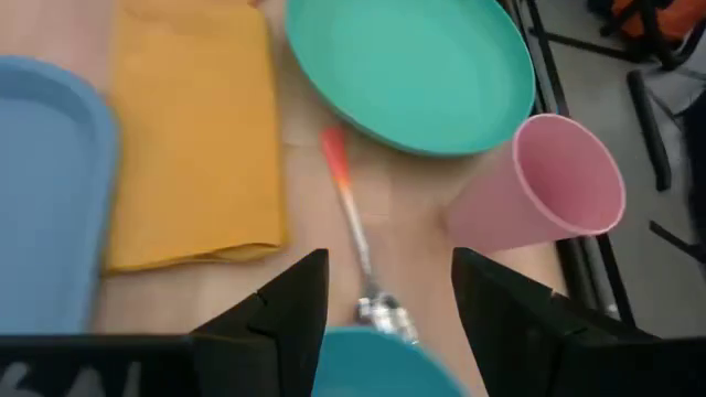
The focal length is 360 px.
What is the fingertip distance to the pink cup at (513, 216)? Roughly is fine.

About 14 cm

Need the left-right offset of the napkin at (200, 211) wrt the fingertips. Roughly is fine.

Left 11 cm

How far back from the lens is the napkin at (200, 211)? Roughly is fine.

About 23 cm

